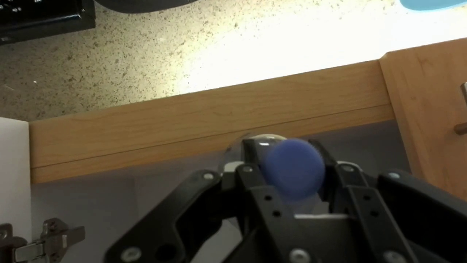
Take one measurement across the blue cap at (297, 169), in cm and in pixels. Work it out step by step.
Real span: about 3.1 cm
Edge pixels: (271, 148), (320, 188)
Apparent span = sqrt((320 - 271)^2 + (188 - 148)^2) = 63 px
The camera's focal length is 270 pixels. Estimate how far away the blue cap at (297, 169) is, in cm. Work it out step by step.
Distance = focal length * real span / apparent span = 270 * 3.1 / 63 = 13.3 cm
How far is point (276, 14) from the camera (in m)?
0.604
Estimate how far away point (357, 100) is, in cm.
27.8
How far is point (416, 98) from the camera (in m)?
0.257
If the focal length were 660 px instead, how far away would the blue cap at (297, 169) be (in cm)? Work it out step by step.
Distance = focal length * real span / apparent span = 660 * 3.1 / 63 = 32.5 cm
